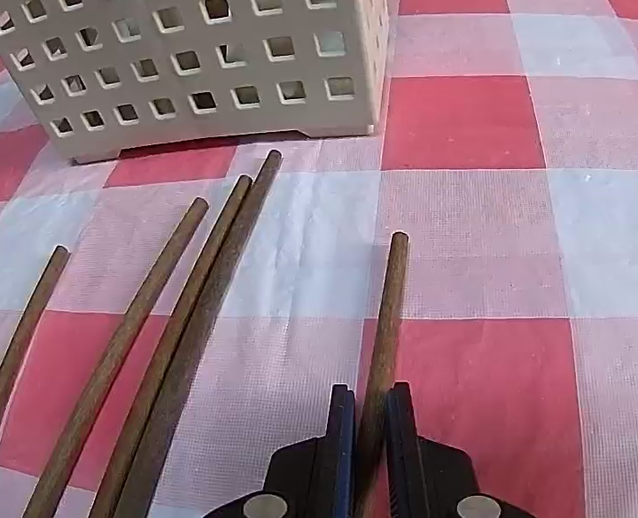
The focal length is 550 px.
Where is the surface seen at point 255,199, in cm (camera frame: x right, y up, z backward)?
(-2.1, 2.0, -18.2)

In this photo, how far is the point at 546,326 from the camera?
0.443 feet

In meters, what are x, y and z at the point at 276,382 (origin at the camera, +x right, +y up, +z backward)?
(-0.012, -0.032, -0.142)

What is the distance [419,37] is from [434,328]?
15.2 centimetres

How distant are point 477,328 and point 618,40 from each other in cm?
17.0

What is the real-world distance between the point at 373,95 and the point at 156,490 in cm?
14.0

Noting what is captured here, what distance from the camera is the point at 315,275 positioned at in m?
0.160

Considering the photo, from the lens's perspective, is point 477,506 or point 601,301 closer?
point 477,506

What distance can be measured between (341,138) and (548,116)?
0.078 metres

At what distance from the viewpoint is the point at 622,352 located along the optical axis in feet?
0.409

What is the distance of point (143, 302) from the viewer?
0.163m

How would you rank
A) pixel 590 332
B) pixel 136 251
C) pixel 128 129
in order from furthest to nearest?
pixel 128 129
pixel 136 251
pixel 590 332

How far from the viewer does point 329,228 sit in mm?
171

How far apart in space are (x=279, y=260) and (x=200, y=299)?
0.027 meters

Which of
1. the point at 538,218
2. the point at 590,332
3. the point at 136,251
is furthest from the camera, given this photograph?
the point at 136,251

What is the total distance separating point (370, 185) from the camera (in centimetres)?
18.0

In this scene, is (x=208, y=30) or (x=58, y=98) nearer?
(x=208, y=30)

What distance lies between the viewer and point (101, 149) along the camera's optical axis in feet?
0.706

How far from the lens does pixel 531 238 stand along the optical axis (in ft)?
0.503

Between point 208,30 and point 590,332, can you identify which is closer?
point 590,332

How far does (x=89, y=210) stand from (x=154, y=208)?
0.032 meters

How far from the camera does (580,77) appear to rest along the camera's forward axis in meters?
0.197

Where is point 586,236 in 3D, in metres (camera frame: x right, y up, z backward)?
(0.079, 0.007, -0.149)
